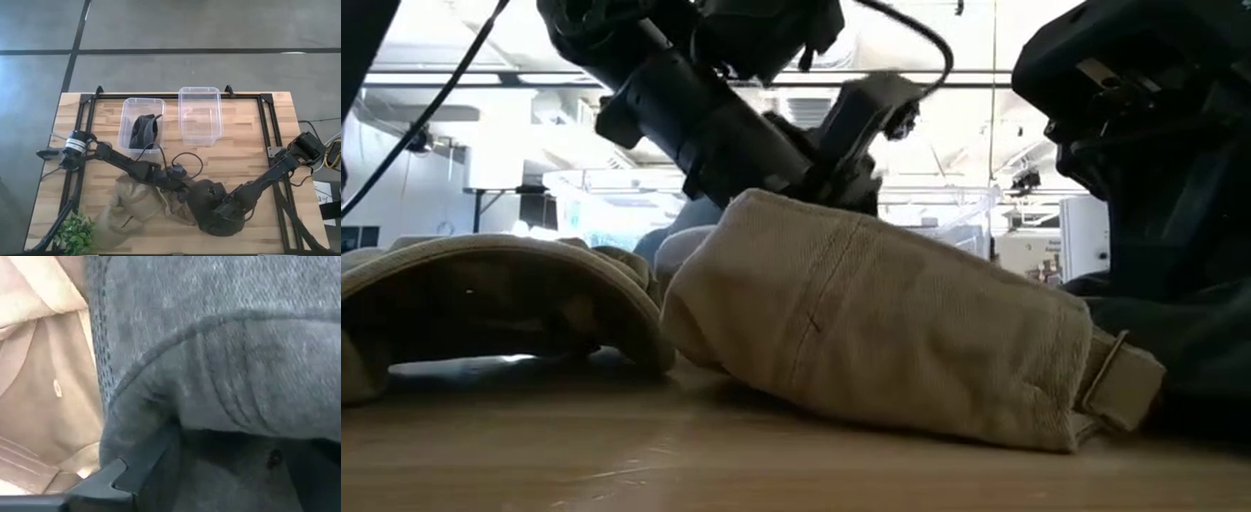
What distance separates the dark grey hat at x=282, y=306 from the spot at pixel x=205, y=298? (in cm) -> The distance is about 2.0cm.
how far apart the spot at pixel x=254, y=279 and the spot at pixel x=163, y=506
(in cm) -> Somewhere around 6.5cm.
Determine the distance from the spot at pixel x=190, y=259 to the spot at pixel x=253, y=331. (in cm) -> ~2.8cm
